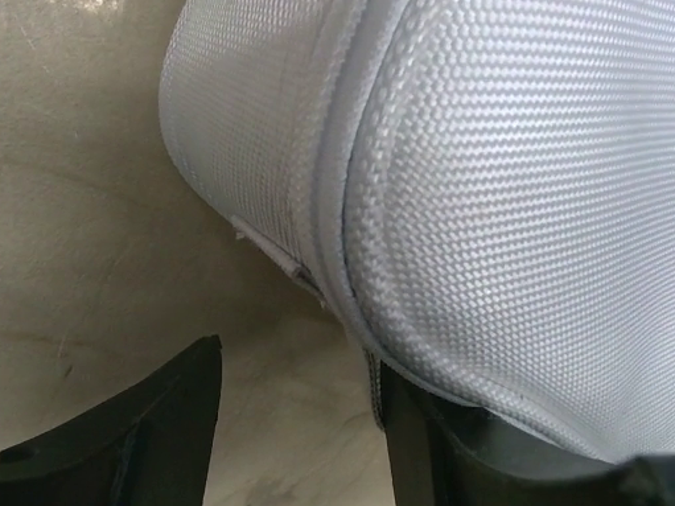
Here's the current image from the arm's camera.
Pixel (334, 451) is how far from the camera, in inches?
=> It's 8.2 in away.
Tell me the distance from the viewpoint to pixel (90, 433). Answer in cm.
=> Close to 7.9 cm.
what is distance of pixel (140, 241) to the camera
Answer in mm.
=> Somewhere near 142 mm.
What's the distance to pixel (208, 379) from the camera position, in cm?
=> Depth: 12.4 cm.
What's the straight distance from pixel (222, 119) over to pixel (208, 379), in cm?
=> Around 6.2 cm.
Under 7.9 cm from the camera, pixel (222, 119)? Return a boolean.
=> false
